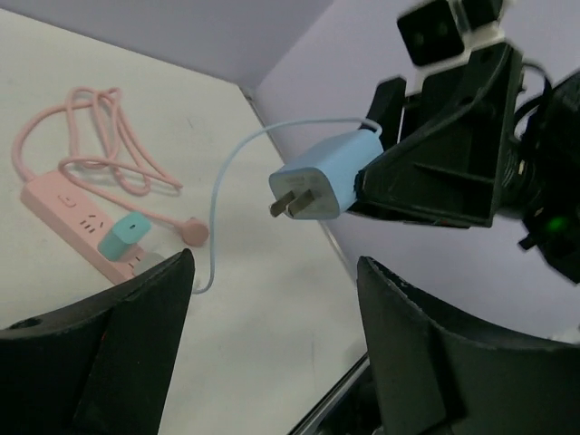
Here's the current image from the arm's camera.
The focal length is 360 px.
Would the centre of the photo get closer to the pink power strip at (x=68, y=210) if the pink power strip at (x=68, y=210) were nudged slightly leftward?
no
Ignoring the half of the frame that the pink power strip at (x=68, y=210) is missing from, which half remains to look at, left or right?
left
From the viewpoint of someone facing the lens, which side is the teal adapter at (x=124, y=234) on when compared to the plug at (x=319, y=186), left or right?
right
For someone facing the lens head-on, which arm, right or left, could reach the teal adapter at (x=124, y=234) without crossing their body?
right
